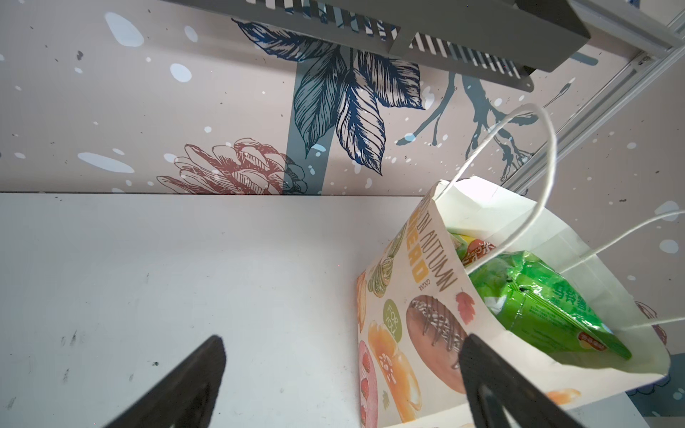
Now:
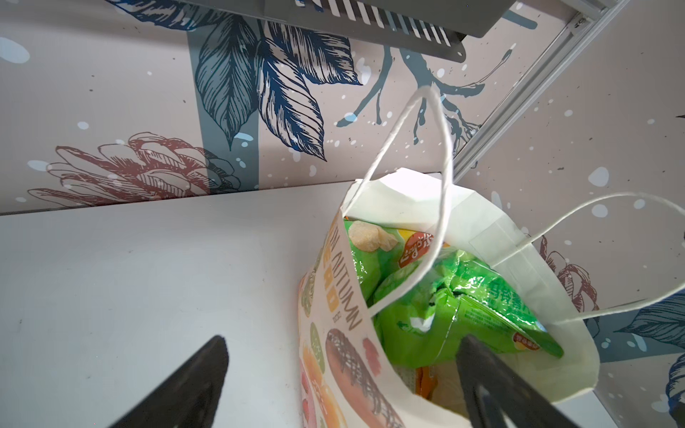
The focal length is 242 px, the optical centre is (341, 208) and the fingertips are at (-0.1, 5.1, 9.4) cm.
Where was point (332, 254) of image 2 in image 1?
[420, 235]
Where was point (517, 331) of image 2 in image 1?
[582, 330]
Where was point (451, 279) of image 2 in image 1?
[517, 276]
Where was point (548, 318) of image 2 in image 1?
[614, 324]
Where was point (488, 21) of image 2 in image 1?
[561, 57]
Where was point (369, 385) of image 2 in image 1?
[457, 336]
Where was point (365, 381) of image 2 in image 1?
[453, 333]
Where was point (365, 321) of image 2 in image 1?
[460, 279]
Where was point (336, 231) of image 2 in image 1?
[426, 216]
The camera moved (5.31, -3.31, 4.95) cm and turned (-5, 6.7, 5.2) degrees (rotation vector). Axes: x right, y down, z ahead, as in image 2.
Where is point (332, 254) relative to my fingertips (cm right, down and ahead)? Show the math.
In image 1: (420, 235)
Lens distortion: small
Without the rotation = (420, 235) rotated by (5, -6.7, -5.2) degrees = (391, 208)
Shift in x = 391 - 332 = 59 px
Pixels from centre = 391 - 341 = 50 px
Depth = (focal length · move right - pixels from centre · move ahead) / shift = (242 · 5.31 - 50 · 4.95) / 59 = (1285.02 - 247.5) / 59 = 1037.52 / 59 = 17.6 cm
Right of the camera ≈ -0.6 cm
Down from the camera ≈ 3.1 cm
From the fingertips = (right, down, depth) - fingertips = (-0.6, 3.1, 17.6) - (-0.1, 5.1, 9.4) = (-0.5, -2.0, 8.2) cm
Would the fingertips close on that exact spot? no
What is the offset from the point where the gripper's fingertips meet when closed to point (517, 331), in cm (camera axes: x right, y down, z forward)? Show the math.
In image 1: (582, 330)
Lens distortion: small
Without the rotation = (582, 330) rotated by (5, -6.7, -5.2) degrees = (532, 276)
Shift in y = 276 - 331 = -55 px
Pixels from centre = 276 - 208 = 68 px
Depth = (focal length · move down - pixels from centre · move ahead) / shift = (242 · (-3.31) - 68 · 4.95) / (-55) = (-801.02 - 336.6) / (-55) = -1137.62 / (-55) = 20.7 cm
Right of the camera ≈ 15.1 cm
Down from the camera ≈ 9.8 cm
From the fingertips = (right, down, depth) - fingertips = (15.1, 9.8, 20.7) - (-0.1, 5.1, 9.4) = (15.2, 4.7, 11.3) cm
Would the fingertips close on that exact spot? no
